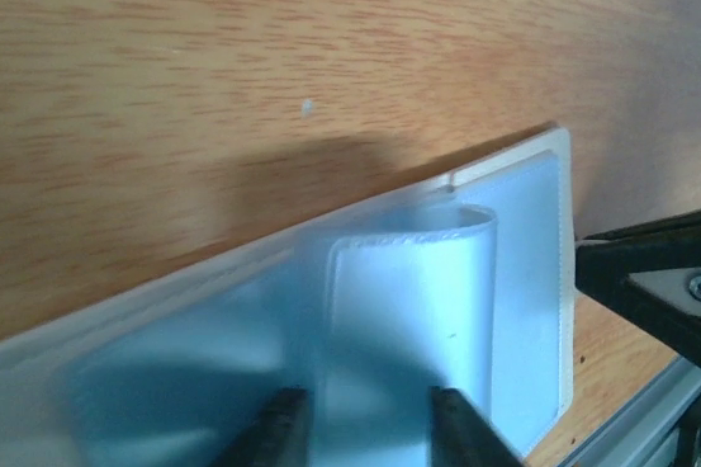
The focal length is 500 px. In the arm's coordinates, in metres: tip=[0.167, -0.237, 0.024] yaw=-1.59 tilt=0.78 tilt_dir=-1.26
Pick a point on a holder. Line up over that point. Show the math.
Holder: at (408, 307)
Where the gripper would land: (350, 404)
Error right in the image ~ 0.014 m
Error up in the image ~ 0.017 m
Image right, in the arm's axes = (cos(yaw), sin(yaw)) = (cos(-1.59), sin(-1.59)) = (-0.019, -1.000)
Image up, in the arm's axes = (-sin(yaw), cos(yaw)) = (1.000, -0.019)
Move = error right * image right + error up * image up = 0.014 * (-0.019, -1.000) + 0.017 * (1.000, -0.019) = (0.017, -0.014) m
Goal = tip + move = (0.167, -0.237) + (0.017, -0.014) = (0.184, -0.251) m
Distance to move = sqrt(0.017**2 + (-0.014)**2) = 0.022 m
Lined up before the move (within 0.02 m)? 0.022 >= 0.02, so no
